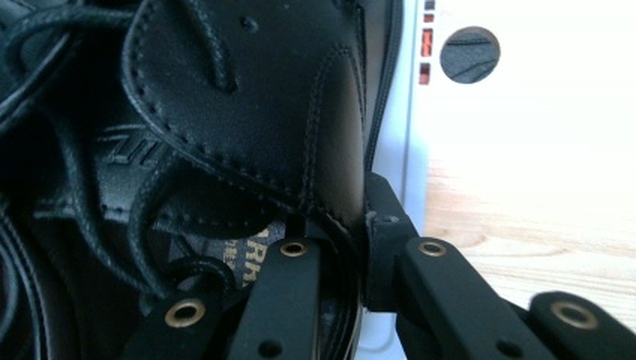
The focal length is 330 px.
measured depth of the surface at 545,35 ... 273 millimeters.
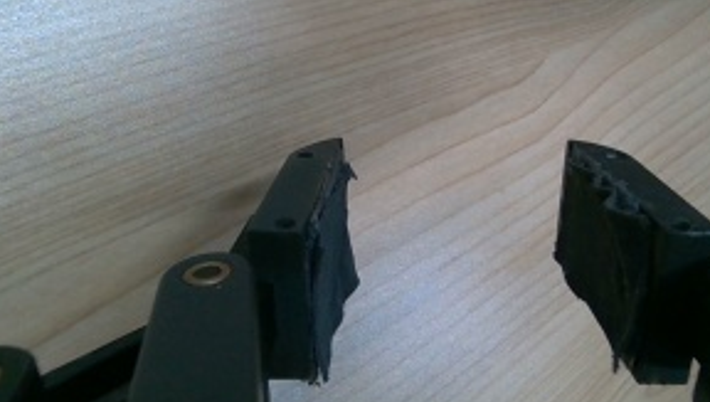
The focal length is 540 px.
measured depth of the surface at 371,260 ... 135 millimeters.
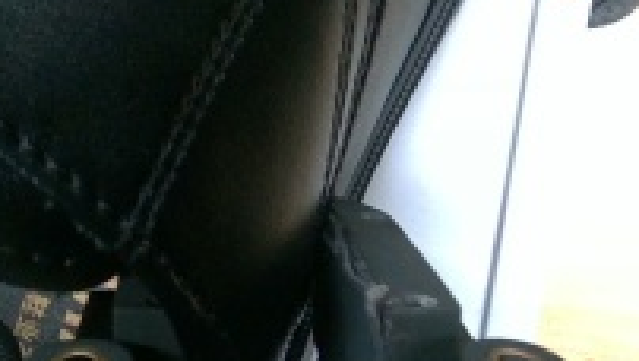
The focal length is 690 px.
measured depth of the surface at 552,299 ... 315 millimeters.
